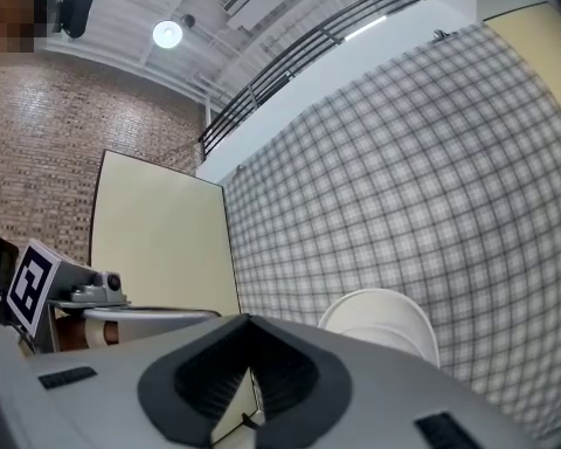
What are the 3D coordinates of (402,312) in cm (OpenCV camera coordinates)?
(29.9, 20.4, 36.6)

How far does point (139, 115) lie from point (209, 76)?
169.3 cm

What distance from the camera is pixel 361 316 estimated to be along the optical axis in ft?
1.39

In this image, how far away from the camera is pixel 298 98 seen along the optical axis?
5.045 ft

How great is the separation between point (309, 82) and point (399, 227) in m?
1.66

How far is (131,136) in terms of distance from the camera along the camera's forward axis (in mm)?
1960

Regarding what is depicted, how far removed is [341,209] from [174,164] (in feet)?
9.37

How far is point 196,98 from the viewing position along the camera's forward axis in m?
3.23

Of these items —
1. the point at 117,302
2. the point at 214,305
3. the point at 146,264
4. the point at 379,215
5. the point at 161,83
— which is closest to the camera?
the point at 117,302

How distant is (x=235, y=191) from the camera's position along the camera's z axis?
1.18m

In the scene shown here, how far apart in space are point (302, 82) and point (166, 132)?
2430 mm

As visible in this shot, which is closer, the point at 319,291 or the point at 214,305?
the point at 319,291

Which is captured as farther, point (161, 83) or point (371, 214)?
point (161, 83)

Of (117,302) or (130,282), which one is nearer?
(117,302)

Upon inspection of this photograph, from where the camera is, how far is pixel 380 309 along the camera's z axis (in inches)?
15.91

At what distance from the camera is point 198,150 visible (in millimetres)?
3020

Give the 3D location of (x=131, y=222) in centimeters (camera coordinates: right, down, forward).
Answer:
(-72.6, -1.4, 67.9)

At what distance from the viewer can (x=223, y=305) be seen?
102.1 centimetres

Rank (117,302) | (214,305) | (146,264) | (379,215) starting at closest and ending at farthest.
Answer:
(117,302) → (379,215) → (146,264) → (214,305)

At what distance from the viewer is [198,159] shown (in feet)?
9.73

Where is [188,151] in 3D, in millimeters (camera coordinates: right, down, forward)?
(-1640, -1373, 2827)

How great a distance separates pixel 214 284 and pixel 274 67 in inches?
109.66

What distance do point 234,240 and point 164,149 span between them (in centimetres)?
244.5
